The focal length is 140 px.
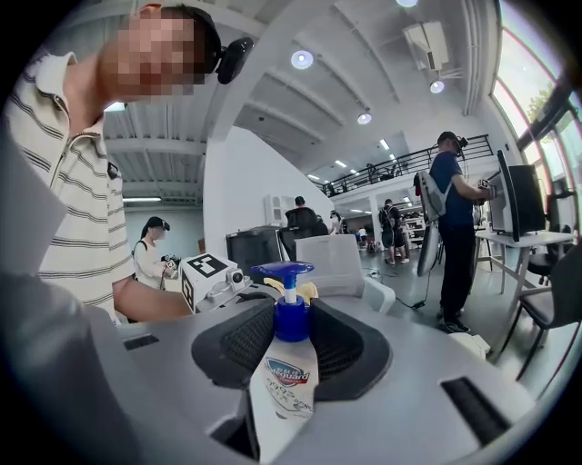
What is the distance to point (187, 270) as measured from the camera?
0.552 ft

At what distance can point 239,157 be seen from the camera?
2.60 meters

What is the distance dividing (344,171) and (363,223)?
2936 millimetres

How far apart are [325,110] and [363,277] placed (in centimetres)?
628.4

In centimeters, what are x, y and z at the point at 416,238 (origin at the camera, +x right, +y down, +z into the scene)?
(492.0, 21.1, 428.6)

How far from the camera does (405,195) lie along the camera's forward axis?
182.74 inches

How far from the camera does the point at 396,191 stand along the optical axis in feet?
14.14

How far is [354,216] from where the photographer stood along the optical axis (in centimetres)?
616.1

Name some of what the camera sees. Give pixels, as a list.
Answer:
- soap dispenser [283, 387]

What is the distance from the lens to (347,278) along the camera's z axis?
870mm

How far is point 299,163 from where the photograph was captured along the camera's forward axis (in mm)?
6974

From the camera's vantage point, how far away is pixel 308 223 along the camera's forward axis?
1097 millimetres

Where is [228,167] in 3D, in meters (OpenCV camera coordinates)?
(-1.229, -1.288, 2.416)

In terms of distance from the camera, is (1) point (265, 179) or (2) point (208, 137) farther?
(1) point (265, 179)

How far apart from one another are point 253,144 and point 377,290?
3.52 m

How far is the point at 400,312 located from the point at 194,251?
4.94 metres

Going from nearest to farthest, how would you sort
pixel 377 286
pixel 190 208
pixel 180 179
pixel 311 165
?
pixel 377 286 → pixel 180 179 → pixel 190 208 → pixel 311 165

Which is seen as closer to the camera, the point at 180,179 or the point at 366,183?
the point at 180,179
